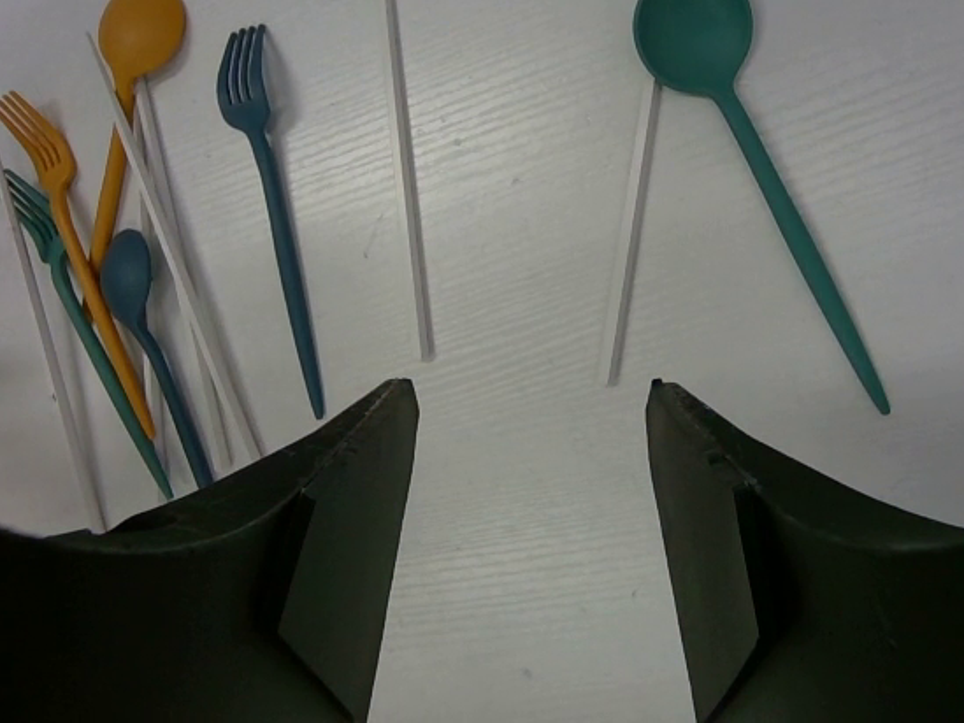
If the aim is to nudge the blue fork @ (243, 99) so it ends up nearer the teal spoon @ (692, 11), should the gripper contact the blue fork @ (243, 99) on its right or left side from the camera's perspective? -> left
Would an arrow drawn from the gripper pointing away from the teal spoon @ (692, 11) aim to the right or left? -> left
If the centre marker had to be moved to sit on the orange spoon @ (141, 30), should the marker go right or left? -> left
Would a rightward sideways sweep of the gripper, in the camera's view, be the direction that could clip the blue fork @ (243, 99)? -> no
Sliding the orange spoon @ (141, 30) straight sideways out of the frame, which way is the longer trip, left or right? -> right
